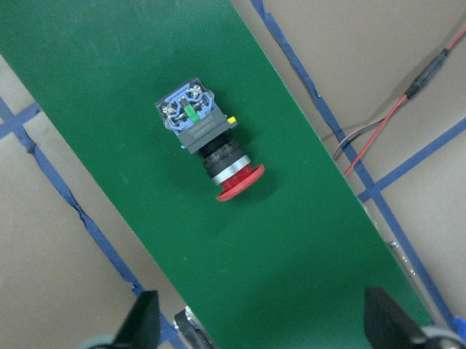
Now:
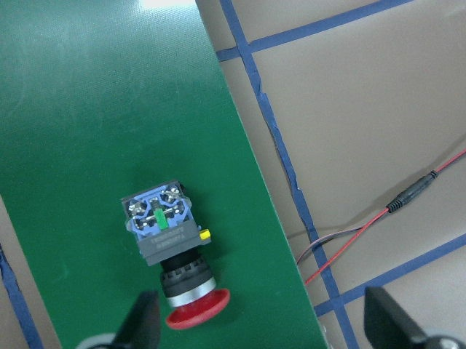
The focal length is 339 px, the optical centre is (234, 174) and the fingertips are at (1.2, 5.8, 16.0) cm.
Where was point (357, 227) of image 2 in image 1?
[380, 119]
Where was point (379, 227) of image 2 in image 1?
[401, 114]
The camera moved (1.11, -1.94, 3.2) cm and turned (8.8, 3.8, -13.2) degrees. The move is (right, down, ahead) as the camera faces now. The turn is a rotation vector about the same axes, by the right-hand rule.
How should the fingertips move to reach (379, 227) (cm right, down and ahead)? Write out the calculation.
Same point in image 1: (401, 114)
Lens distortion: small
With the camera's turn undone = (401, 114) rotated by (-8.8, -3.8, 13.2) degrees = (376, 203)
Shift in y = 203 - 227 = -24 px
Pixels from centre = 203 - 174 = 29 px
Depth = (focal length * move down - pixels from centre * move ahead) / shift = (339 * (-1.94) - 29 * 3.2) / (-24) = (-657.66 - 92.8) / (-24) = -750.46 / (-24) = 31.3 cm
Right of the camera = (x - centre x) * depth / focal length = (379 - 234) * 31.3 / 339 = 13.4 cm
Down from the camera = (y - centre y) * depth / focal length = (227 - 174) * 31.3 / 339 = 4.9 cm
Offset = (right, down, depth) - fingertips = (13.4, 4.9, 31.3) - (1.2, 5.8, 16.0) = (12.2, -0.9, 15.3) cm
Would the fingertips close on that exact spot? no
